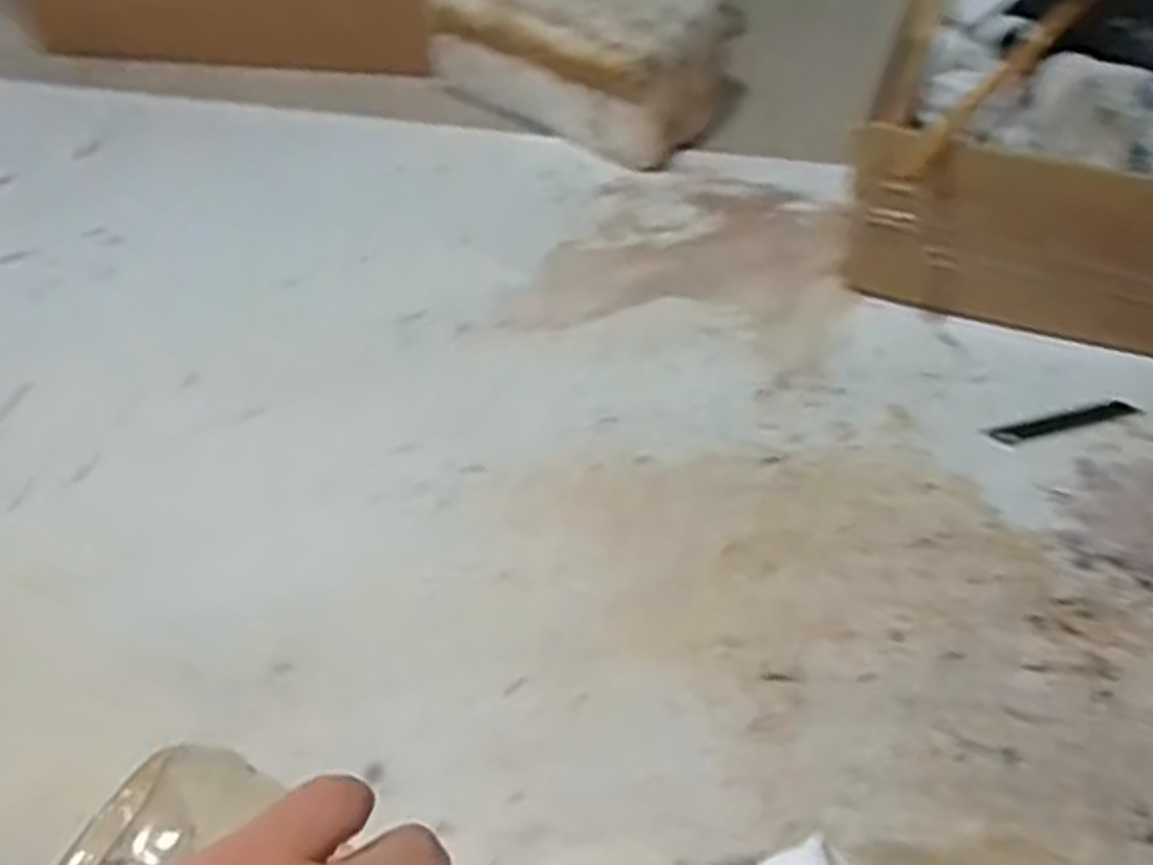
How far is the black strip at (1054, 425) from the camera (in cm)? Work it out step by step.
Endpoints: (991, 439), (1133, 406)
Actual size ≈ 9.2 cm
Size in pixels = sqrt((1133 - 991)^2 + (439 - 406)^2) = 146 px
Focal length ≈ 1150 px
Depth = focal length * actual size / size in pixels = 1150 * 9.2 / 146 = 72.5 cm
